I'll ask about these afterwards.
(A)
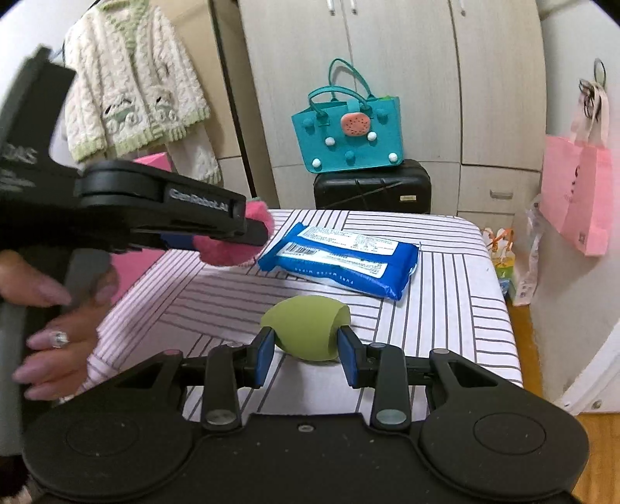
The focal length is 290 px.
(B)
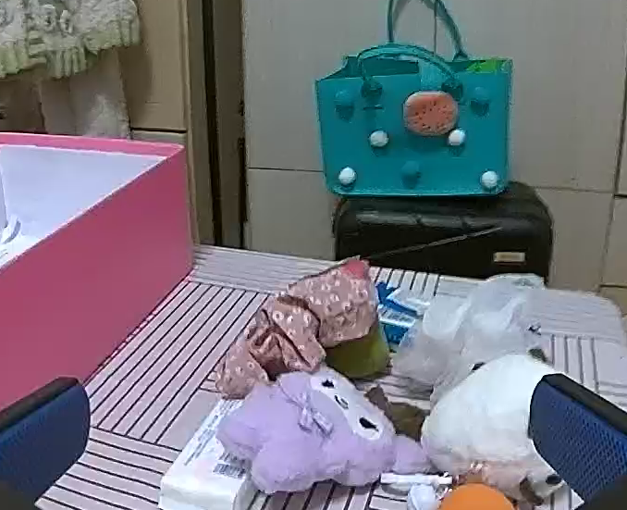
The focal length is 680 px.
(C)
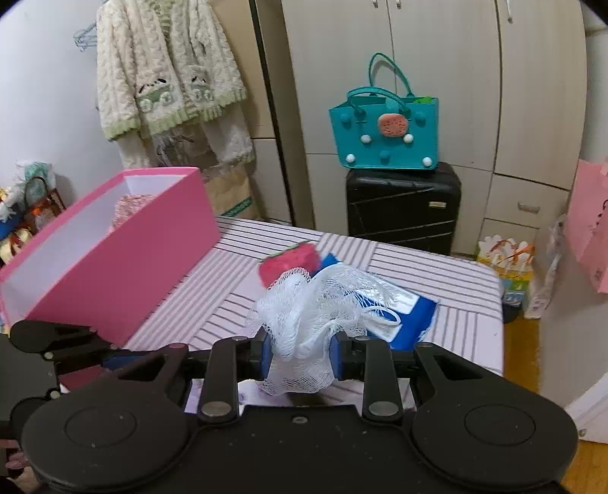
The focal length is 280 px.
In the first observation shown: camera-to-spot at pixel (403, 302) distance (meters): 0.211
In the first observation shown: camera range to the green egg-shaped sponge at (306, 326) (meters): 0.143
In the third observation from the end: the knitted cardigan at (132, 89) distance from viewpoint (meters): 0.721
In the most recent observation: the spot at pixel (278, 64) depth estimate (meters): 0.838
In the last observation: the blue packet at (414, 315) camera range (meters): 0.233
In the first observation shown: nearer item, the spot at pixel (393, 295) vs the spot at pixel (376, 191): spot at pixel (393, 295)
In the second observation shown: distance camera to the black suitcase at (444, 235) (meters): 1.059
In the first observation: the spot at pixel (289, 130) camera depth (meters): 0.947
